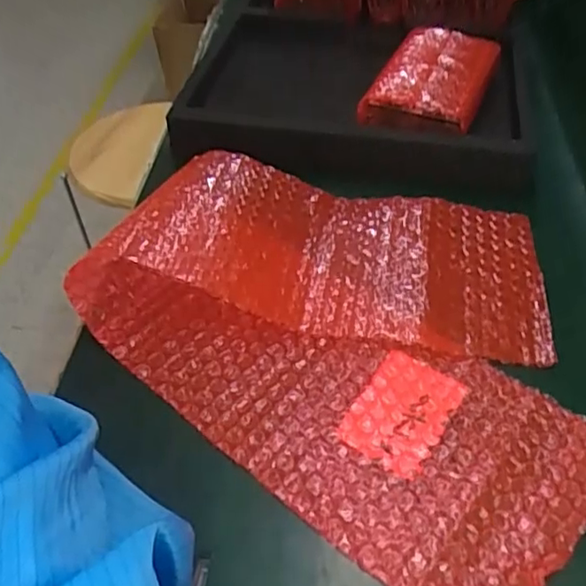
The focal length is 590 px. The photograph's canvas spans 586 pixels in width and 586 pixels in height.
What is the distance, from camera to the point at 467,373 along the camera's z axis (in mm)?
349

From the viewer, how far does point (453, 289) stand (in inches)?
15.18

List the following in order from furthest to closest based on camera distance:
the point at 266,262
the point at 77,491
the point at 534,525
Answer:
the point at 266,262 > the point at 534,525 > the point at 77,491

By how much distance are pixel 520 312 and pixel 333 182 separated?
19.9 centimetres

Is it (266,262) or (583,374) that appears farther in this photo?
(266,262)

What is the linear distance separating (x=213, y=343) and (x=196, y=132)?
0.207 m

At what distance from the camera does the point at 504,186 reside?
1.510 feet

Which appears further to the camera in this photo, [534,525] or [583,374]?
[583,374]

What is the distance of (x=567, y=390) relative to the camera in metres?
0.336

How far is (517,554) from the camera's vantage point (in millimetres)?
278

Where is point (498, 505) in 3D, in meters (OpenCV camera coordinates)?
(0.103, 0.106, 0.294)

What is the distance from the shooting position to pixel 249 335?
0.371 m

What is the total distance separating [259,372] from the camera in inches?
13.93

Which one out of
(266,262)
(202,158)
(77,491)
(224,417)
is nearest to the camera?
(77,491)

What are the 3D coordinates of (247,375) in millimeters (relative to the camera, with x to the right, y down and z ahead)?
(-27, 49, 352)

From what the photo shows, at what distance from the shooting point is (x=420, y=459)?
31.4 centimetres

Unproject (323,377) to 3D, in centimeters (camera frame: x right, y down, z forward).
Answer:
(1.8, 4.9, 34.7)

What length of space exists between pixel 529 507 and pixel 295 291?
18.3 cm

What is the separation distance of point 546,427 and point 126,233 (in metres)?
0.268

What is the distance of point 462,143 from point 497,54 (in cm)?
12.7

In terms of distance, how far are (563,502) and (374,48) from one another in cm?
56.7

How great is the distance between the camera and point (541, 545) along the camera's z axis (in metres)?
0.277

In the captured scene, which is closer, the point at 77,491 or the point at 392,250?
the point at 77,491
